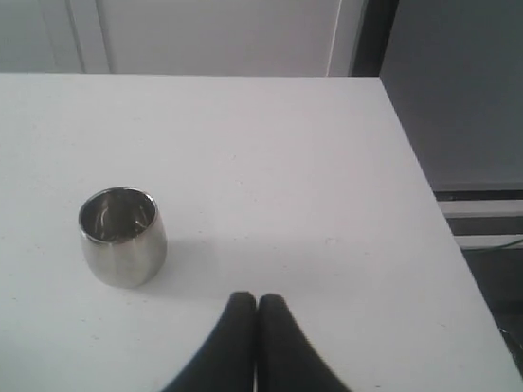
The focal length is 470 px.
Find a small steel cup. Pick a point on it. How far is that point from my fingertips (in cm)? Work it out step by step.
Where the fingertips would meet: at (255, 331), depth ≈ 12.0 cm
Small steel cup: at (120, 220), depth ≈ 44.9 cm
Forward = object depth − fingertip depth = 44.9 − 12.0 = 32.9 cm
Right of the fingertips ≈ -13.0 cm
Down from the fingertips ≈ -2.0 cm
Straight-line distance = √(forward² + right² + down²) = √(32.9² + (-13.0)² + (-2.0)²) = 35.4 cm
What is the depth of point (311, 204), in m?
0.534
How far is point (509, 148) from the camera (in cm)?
126.6
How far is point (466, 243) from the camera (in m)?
1.449
